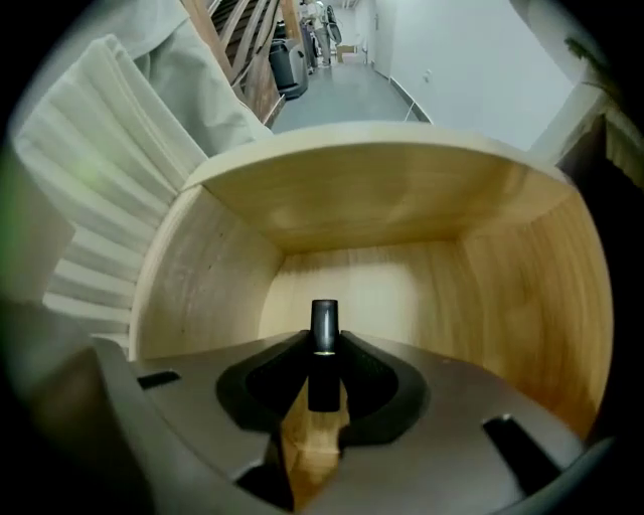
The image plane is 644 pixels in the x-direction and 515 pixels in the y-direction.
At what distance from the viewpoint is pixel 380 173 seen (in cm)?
5.8

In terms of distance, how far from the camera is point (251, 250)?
10.1cm

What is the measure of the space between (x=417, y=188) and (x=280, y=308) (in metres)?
0.139

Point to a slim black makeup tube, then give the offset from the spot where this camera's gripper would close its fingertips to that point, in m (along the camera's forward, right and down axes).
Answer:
(324, 321), offset (-0.002, 0.007, -0.007)

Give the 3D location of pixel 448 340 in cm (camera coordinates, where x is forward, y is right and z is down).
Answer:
(9.9, 10.6, 7.1)

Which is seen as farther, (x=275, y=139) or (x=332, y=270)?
(x=332, y=270)

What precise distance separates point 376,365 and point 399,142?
0.092 metres

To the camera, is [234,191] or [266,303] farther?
[266,303]

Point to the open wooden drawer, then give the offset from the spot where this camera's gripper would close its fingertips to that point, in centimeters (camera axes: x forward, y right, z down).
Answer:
(423, 271), offset (1.4, 9.4, -4.1)

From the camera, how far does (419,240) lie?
12.6cm

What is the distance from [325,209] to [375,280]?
0.078 m

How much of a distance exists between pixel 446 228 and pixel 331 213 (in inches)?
3.79

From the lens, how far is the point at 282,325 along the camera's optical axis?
13.0cm

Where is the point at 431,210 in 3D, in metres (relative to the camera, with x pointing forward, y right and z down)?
(0.082, 0.067, -0.030)

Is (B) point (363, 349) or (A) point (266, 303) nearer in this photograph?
(B) point (363, 349)

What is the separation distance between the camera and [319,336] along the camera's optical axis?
3.98 inches

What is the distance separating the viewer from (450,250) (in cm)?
12.0

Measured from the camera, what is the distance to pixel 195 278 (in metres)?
0.064

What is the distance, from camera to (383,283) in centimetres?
12.5
